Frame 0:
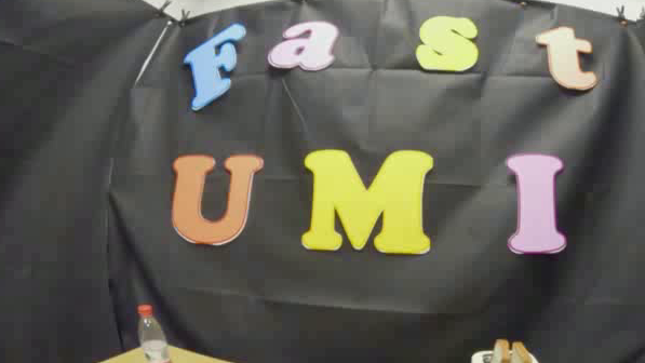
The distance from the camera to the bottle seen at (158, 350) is 599 millimetres.
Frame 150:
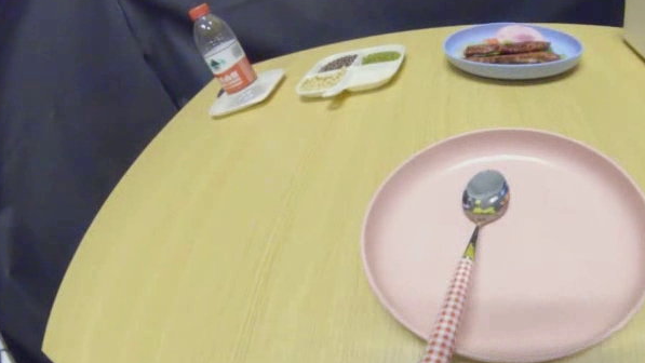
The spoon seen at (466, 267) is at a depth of 188 millimetres.
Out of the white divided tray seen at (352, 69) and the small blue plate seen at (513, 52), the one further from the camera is the white divided tray.
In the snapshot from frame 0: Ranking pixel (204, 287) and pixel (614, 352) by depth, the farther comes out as pixel (204, 287).
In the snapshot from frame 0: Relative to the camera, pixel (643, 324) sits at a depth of 550 millimetres.
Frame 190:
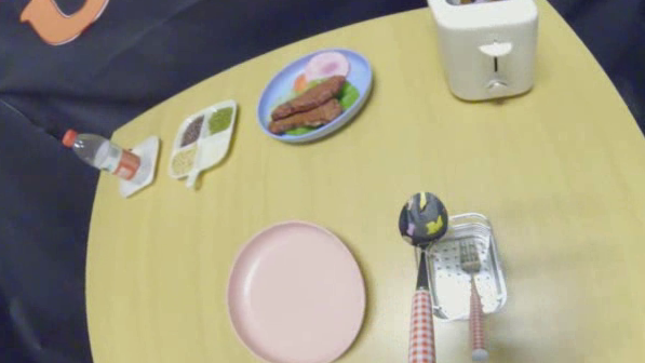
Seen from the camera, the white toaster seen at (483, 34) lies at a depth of 330 millimetres.
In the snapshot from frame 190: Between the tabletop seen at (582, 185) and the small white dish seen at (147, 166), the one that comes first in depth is the tabletop.
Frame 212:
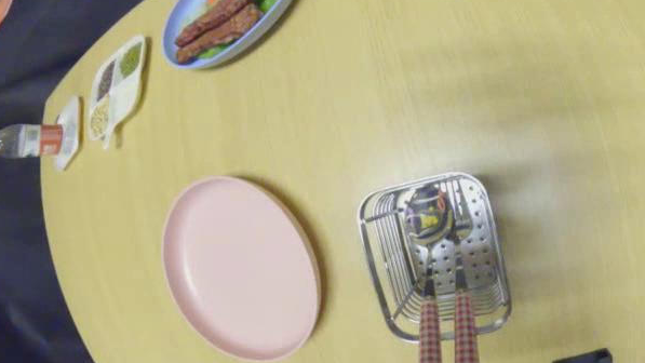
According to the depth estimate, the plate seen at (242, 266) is 351 millimetres from the camera.
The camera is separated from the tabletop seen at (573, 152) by 224 millimetres.
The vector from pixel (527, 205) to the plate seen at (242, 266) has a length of 283 millimetres.
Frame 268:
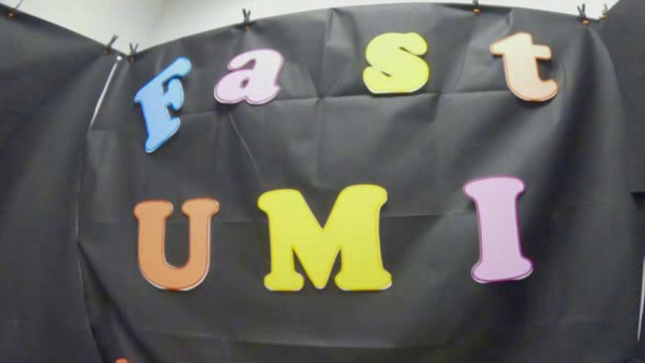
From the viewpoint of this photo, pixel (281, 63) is 1073 millimetres away.
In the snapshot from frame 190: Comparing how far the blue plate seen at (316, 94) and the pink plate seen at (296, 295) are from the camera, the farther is the blue plate.
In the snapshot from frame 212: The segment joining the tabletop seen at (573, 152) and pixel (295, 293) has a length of 288 millimetres.
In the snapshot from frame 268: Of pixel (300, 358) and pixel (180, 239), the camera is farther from pixel (180, 239).
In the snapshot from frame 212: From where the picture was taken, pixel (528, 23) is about 246 millimetres away.
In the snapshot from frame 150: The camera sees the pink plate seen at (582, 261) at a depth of 169 millimetres.
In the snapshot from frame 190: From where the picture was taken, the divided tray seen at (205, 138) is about 635 millimetres away.
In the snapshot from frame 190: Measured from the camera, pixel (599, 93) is 382 millimetres away.
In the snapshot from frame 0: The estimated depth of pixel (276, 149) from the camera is 1023 millimetres.
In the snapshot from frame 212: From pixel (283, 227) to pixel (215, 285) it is 128 millimetres.
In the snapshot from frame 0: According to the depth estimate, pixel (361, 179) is 936 millimetres from the camera.
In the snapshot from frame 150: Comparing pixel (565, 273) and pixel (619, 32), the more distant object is pixel (619, 32).
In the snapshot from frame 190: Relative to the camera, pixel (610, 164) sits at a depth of 327 millimetres.
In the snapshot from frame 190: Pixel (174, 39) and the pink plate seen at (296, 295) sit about 757 millimetres from each other.
